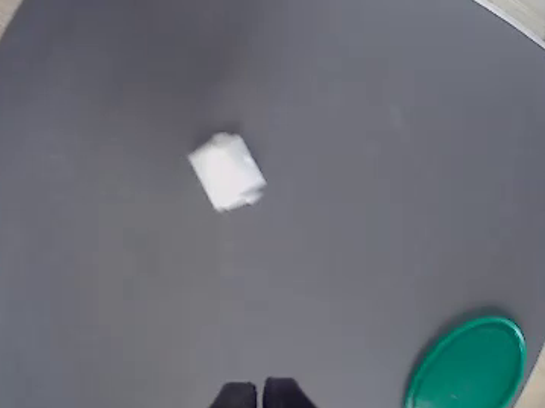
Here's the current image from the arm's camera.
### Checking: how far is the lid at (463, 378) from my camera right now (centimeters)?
Roughly 19.0 centimetres.

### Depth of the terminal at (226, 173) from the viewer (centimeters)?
Estimated at 18.4 centimetres.

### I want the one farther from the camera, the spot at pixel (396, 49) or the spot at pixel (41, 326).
That would be the spot at pixel (396, 49).

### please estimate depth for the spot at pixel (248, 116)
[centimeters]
19.7 centimetres.

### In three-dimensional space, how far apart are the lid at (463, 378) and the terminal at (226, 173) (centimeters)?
16.9 centimetres or so.

